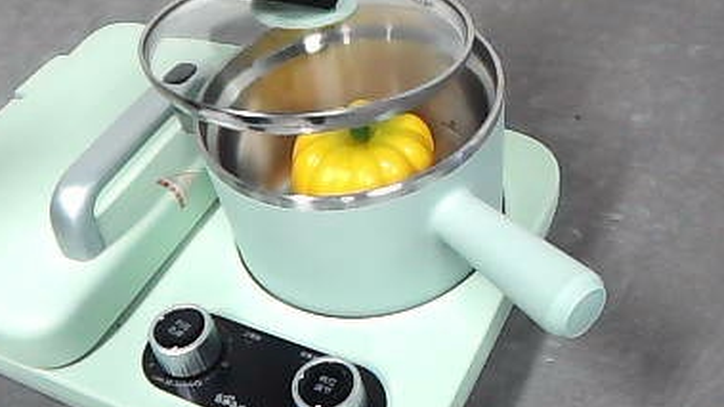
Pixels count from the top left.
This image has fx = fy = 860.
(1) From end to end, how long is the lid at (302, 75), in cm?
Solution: About 15.7cm.
